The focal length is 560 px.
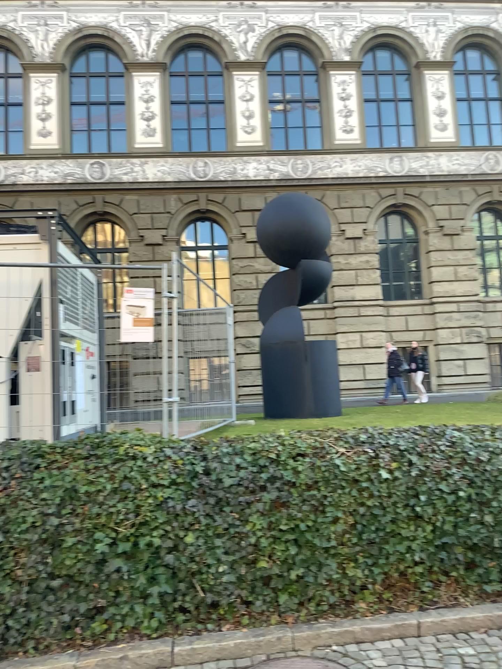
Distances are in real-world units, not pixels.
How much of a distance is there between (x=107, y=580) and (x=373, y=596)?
1.82 metres

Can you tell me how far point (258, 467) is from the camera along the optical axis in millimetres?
3941

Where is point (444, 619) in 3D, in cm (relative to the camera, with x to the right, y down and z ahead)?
(127, 191, 363)

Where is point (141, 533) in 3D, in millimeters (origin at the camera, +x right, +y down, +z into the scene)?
(-732, 1387, 3742)

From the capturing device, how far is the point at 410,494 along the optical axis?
3943 mm

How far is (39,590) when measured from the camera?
11.9 ft

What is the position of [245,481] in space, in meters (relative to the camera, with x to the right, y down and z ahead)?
(-0.03, 1.07, 3.88)

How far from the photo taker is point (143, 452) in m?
3.98

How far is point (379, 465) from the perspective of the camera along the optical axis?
3.97 meters

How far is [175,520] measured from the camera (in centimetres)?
377

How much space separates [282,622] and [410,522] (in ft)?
3.62

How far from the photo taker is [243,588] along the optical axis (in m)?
3.77

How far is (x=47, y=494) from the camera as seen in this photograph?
12.4ft

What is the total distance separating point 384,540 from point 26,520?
243cm

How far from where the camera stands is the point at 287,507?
3.84 m
